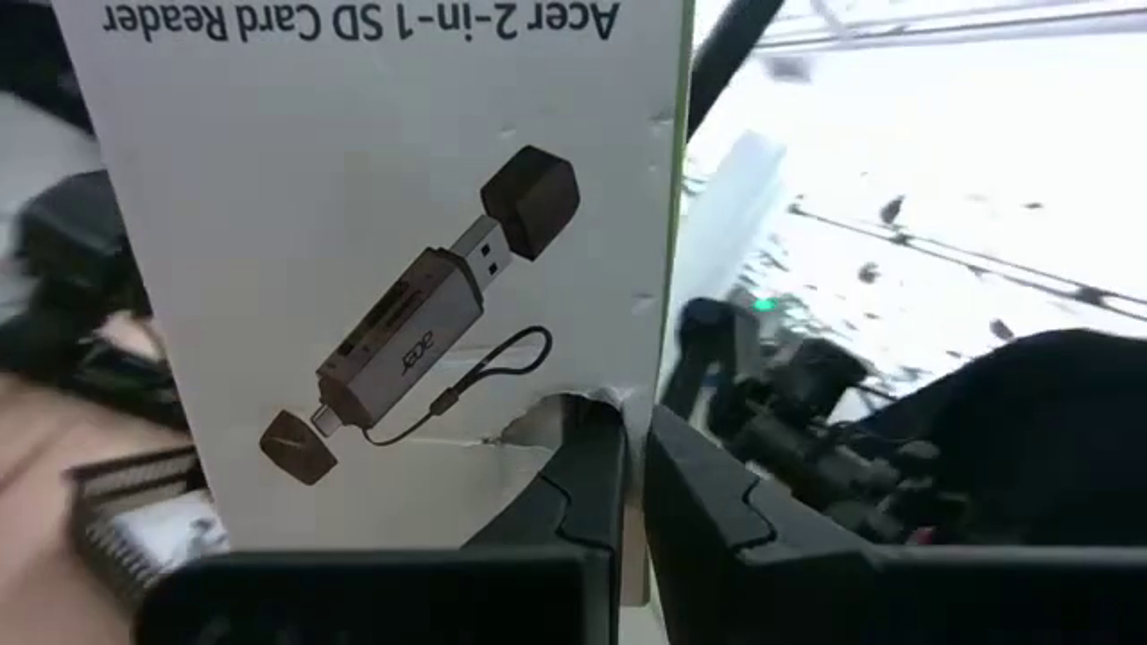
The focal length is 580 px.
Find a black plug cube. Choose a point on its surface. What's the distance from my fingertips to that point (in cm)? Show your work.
Where the fingertips would meet: pixel (632, 428), depth ≈ 11.0 cm
Black plug cube: pixel (531, 199), depth ≈ 9.0 cm
Ahead = object depth − fingertip depth = 9.0 − 11.0 = -2.0 cm
Right of the fingertips ≈ -1.7 cm
Down from the fingertips ≈ -3.9 cm
Distance = √(ahead² + right² + down²) = √((-2.0)² + (-1.7)² + (-3.9)²) = 4.7 cm
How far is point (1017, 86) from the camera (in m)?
3.387
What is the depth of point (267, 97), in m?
0.086
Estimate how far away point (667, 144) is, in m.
0.086
